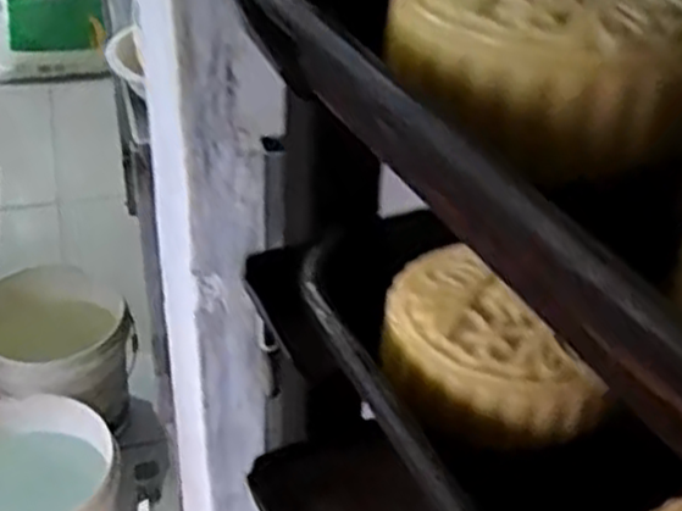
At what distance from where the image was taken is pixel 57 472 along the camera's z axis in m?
1.47

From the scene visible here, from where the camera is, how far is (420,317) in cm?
26.1

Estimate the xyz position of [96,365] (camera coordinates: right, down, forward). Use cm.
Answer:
(-40.2, 18.1, 155.1)

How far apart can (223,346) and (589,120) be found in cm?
54.8

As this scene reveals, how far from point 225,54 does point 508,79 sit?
41.4 cm

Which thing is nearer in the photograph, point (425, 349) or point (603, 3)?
point (603, 3)

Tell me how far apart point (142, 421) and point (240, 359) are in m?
1.02

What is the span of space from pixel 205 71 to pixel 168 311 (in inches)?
20.70

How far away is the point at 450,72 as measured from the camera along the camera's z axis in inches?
7.30

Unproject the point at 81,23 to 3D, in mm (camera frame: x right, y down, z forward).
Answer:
(-707, -631, 2575)

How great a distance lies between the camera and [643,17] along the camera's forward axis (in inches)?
7.27

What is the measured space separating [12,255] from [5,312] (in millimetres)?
932

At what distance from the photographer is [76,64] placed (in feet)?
8.83

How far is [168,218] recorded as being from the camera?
3.203 ft

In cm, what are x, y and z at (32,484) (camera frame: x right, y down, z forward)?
(-47.5, 35.3, 144.4)

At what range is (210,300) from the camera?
66.8 centimetres

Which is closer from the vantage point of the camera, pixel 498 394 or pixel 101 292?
pixel 498 394

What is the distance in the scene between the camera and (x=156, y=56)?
0.91 m

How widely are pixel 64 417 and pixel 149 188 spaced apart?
0.62 metres

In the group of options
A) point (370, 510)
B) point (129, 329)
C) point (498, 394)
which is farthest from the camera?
point (129, 329)

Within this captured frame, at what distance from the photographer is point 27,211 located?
2339mm

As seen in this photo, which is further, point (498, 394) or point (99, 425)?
point (99, 425)

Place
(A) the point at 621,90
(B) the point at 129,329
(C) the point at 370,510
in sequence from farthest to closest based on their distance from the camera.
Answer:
(B) the point at 129,329 > (C) the point at 370,510 > (A) the point at 621,90
